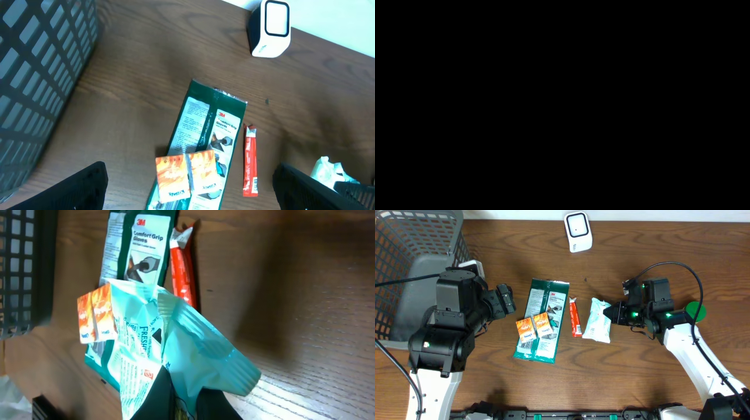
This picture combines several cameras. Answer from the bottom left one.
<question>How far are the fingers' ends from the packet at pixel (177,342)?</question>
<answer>About 21 millimeters.</answer>
